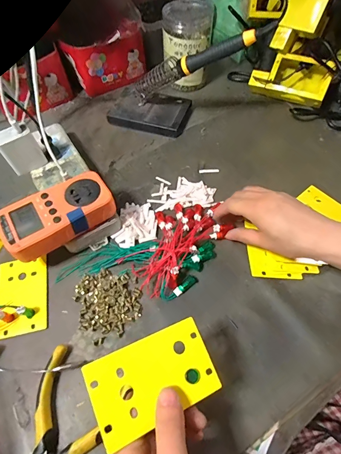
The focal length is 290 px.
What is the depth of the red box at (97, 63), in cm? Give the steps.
Opposite edges: (62, 53), (140, 26)
Physical size ≈ 15.7 cm
Size in the image = √((140 − 62)² + (53 − 26)²) = 83 px
Depth = focal length × physical size / size in the image = 290 × 15.7 / 83 = 54.9 cm
